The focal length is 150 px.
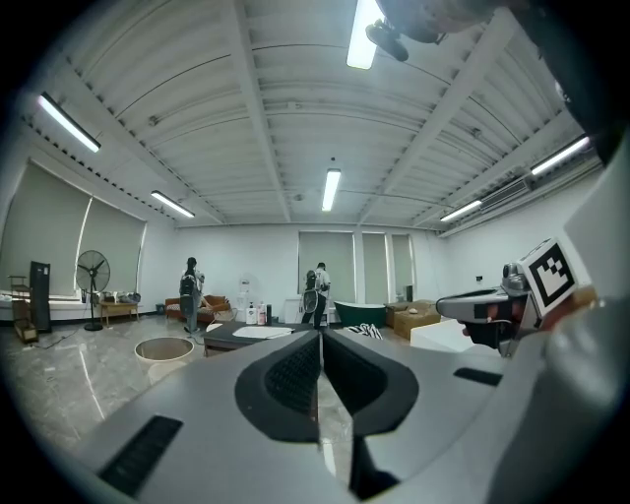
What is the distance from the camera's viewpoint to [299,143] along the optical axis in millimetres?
1620

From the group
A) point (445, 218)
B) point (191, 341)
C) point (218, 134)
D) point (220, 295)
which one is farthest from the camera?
point (220, 295)

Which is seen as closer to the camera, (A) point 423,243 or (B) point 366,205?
(B) point 366,205

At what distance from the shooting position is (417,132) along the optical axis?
1287mm

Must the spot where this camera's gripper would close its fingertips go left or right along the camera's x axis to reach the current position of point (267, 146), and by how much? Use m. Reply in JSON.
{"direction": "left", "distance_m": 0.573}

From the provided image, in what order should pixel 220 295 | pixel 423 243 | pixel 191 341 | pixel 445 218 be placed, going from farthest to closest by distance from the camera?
pixel 423 243
pixel 220 295
pixel 445 218
pixel 191 341

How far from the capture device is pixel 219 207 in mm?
3110

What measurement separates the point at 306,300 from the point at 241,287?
1609 mm

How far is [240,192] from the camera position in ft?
8.55

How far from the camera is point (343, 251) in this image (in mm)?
3934

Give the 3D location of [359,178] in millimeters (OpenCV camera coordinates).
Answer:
(726, -1269, 2323)

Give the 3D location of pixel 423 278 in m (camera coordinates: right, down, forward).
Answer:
(3.154, 0.744, 3.818)

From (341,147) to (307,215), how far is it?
216.4 cm

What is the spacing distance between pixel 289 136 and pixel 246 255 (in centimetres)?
302.6

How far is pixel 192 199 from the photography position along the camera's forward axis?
7.801 feet

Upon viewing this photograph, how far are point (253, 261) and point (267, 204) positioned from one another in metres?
1.50

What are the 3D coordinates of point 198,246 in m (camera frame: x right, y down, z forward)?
(-3.401, -0.185, 3.594)

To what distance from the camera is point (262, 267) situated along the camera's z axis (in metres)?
3.65

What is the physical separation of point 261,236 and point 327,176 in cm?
259.7

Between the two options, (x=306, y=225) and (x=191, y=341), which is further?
(x=306, y=225)

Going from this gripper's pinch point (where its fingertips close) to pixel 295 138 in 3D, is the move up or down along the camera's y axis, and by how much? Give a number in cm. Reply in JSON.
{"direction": "up", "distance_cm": 145.5}

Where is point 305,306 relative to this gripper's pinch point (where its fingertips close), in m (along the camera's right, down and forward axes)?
(-0.233, 1.002, 2.702)

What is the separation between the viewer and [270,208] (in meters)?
3.37

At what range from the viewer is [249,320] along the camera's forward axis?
1163 millimetres

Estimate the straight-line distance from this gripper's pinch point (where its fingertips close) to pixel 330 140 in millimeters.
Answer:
2071

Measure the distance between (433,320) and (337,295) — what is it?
7.352ft

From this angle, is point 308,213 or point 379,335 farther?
point 308,213
